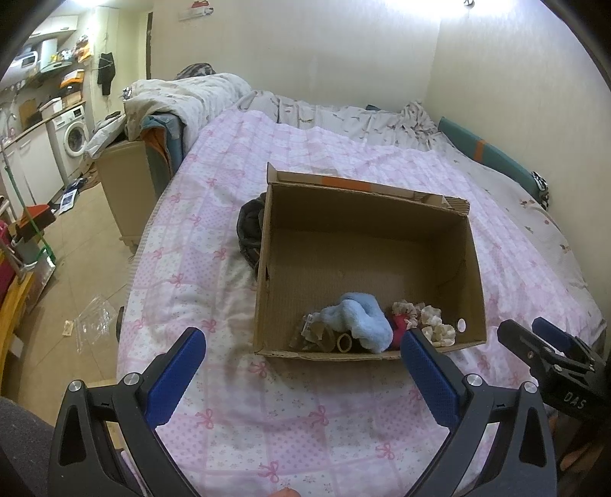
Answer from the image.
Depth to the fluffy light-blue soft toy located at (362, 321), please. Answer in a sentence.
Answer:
From where the picture was taken, the fluffy light-blue soft toy located at (362, 321) is about 23.2 centimeters away.
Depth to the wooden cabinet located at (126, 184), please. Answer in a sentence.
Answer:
From where the picture was taken, the wooden cabinet located at (126, 184) is about 63.7 centimeters away.
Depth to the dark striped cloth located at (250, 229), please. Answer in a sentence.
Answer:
From where the picture was taken, the dark striped cloth located at (250, 229) is about 36.3 centimeters away.
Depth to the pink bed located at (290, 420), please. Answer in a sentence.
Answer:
From where the picture was taken, the pink bed located at (290, 420) is about 21.1 centimeters away.
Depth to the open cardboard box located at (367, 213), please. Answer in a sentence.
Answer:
From where the picture was taken, the open cardboard box located at (367, 213) is about 29.7 centimeters away.
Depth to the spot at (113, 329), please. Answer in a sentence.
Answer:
From where the picture was taken, the spot at (113, 329) is about 69.3 centimeters away.
